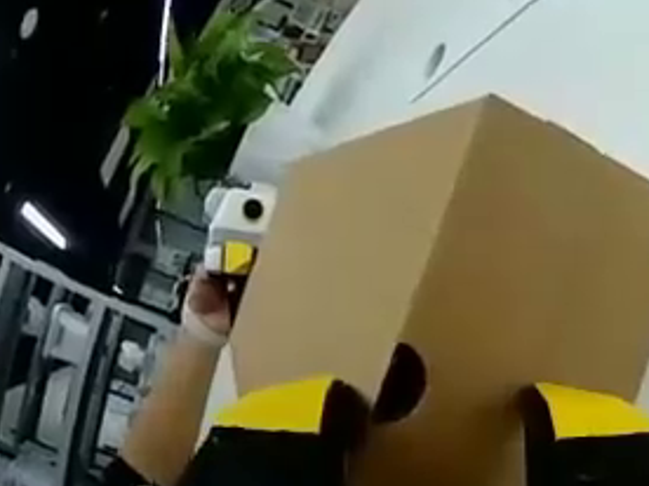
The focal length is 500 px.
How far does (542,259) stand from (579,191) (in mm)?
20

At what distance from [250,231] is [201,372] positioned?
20.5cm

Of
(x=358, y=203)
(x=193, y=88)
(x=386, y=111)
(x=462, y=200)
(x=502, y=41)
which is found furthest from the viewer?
(x=193, y=88)

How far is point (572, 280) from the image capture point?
11.2 cm

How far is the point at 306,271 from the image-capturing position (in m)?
0.196

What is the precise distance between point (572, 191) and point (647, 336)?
6.2cm

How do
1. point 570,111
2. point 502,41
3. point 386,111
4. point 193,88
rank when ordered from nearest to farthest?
1. point 570,111
2. point 502,41
3. point 386,111
4. point 193,88

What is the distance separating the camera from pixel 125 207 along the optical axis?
5.294 metres

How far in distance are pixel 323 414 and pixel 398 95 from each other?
0.468 m

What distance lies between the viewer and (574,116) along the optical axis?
0.219 metres

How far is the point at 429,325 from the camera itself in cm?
10.3

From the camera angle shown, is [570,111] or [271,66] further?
[271,66]

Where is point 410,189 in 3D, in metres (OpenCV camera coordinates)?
(0.022, -0.014, 0.124)

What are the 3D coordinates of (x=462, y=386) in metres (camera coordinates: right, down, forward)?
(0.030, 0.033, 0.106)

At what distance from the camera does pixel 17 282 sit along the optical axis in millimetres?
2336

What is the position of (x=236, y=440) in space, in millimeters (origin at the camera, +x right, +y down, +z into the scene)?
(-19, 40, 95)

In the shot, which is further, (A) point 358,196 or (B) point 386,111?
(B) point 386,111

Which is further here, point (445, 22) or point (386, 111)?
point (386, 111)

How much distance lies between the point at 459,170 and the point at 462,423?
0.059 m

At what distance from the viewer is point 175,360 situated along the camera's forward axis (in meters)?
0.589

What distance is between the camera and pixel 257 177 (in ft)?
2.759

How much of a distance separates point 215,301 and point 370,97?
329 millimetres

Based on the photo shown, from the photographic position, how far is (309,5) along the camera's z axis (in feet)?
18.695
